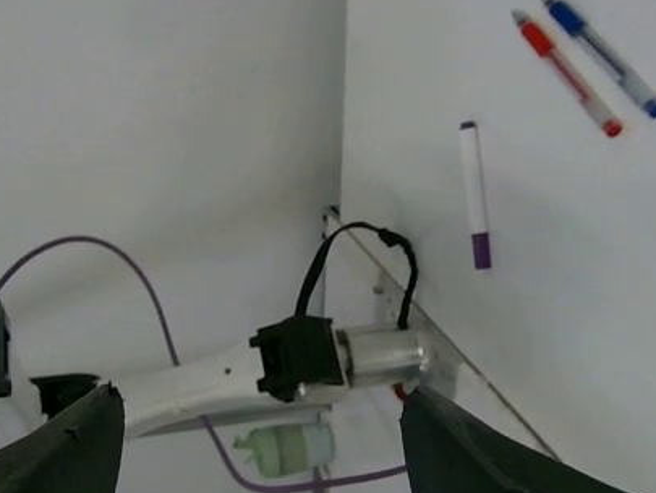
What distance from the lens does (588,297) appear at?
1.390 ft

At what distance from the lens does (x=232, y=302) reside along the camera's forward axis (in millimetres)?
1007

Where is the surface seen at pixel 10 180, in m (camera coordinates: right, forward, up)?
(-0.431, 0.840, 0.090)

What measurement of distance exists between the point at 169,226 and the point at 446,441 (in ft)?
2.829

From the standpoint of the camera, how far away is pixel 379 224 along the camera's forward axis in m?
0.760

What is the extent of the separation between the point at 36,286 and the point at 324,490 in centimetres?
59.5

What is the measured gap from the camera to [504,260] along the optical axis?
20.32 inches

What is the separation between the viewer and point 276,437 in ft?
3.239

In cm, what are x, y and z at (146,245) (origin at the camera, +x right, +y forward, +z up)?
(-26.9, 93.0, 0.1)

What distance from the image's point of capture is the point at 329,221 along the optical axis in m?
0.953

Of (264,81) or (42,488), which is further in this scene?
(264,81)

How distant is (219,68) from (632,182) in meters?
0.619

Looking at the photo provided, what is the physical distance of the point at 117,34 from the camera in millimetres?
819

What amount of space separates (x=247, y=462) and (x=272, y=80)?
2.187 feet

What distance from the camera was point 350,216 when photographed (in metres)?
0.864

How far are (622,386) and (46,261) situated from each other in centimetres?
77.1

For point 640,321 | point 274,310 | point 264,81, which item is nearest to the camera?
point 640,321

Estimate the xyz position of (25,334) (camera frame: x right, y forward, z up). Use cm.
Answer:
(-45.9, 92.3, -13.3)

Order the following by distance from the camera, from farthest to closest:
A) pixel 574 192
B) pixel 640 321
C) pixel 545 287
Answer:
pixel 545 287
pixel 574 192
pixel 640 321

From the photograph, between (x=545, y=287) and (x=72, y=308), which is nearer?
(x=545, y=287)

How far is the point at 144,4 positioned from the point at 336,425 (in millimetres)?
670

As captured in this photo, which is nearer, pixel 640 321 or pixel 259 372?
pixel 640 321

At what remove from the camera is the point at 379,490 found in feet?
2.730
